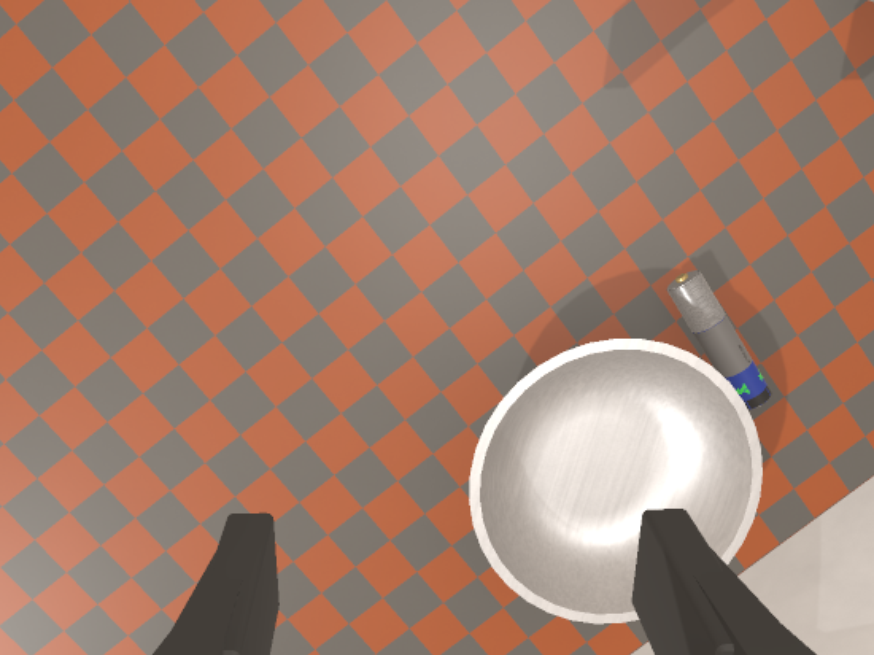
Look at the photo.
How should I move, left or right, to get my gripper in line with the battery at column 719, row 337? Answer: Looks like right.
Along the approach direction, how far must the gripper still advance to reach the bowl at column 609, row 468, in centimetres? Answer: That'd be 11.8 cm.
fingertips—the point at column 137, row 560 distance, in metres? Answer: I estimate 0.158 m.
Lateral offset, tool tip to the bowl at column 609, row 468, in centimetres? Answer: For the bowl at column 609, row 468: 5.7 cm right.
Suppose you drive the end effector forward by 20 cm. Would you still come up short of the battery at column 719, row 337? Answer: no
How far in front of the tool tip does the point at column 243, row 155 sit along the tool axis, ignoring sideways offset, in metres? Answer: About 0.133 m, forward only.
